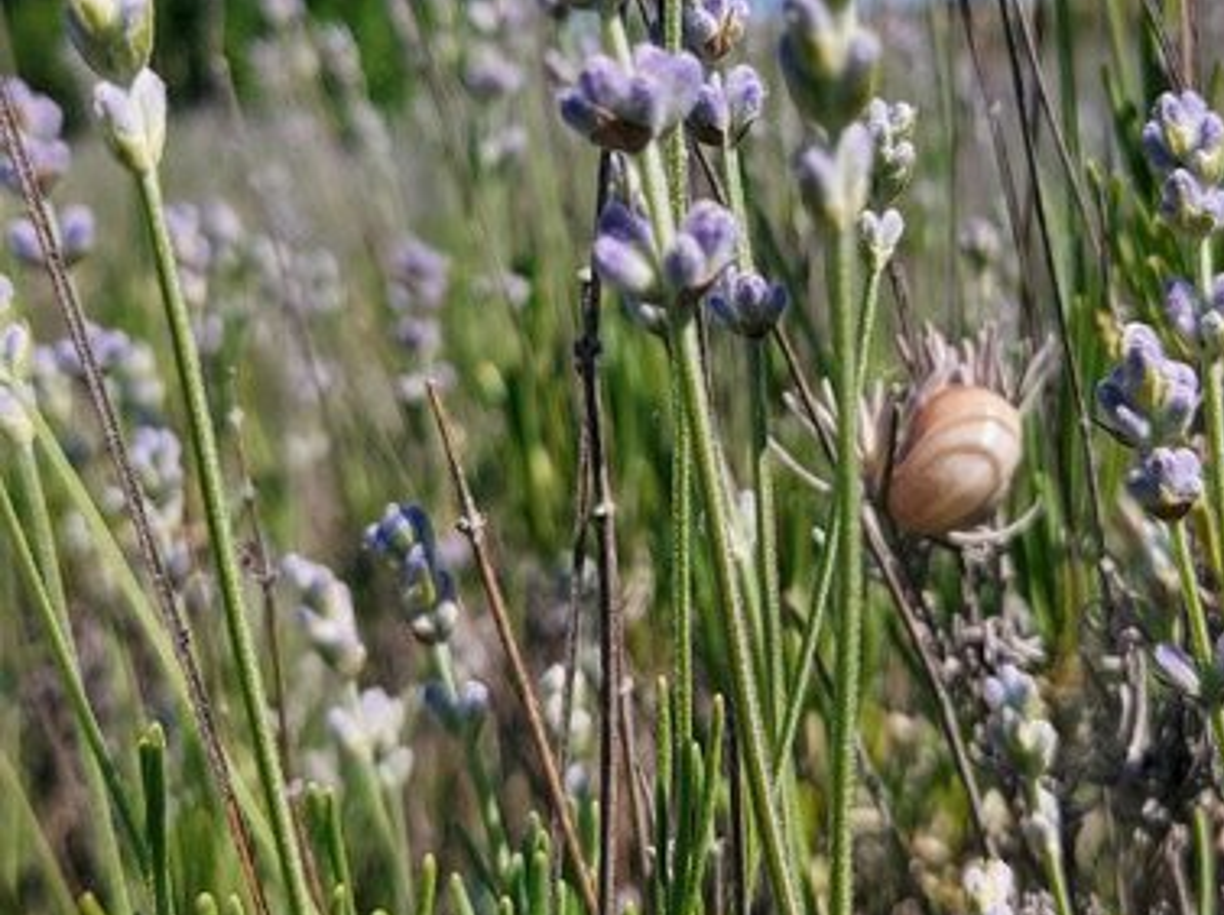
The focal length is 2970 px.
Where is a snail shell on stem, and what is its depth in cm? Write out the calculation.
Position in the image: (952, 436)
Opposite edges: (913, 540), (988, 332)
Size in the image = √((988 - 913)² + (540 - 332)²) = 221 px
Physical size ≈ 1.8 cm
Distance = focal length · physical size / size in the image = 2970 · 1.8 / 221 = 24.2 cm
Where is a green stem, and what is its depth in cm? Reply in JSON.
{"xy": [245, 663], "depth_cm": 18.9}
